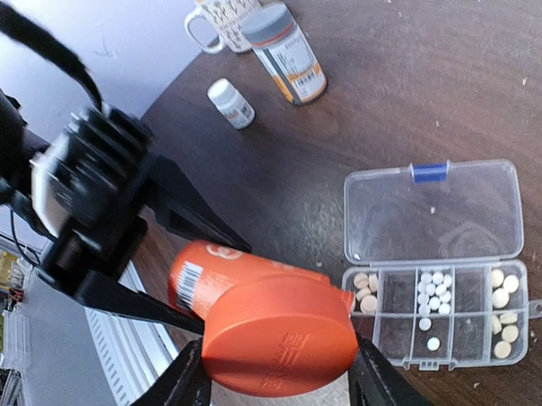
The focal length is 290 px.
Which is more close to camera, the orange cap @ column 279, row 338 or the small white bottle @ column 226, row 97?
the orange cap
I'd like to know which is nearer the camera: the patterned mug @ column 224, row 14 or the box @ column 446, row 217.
the box
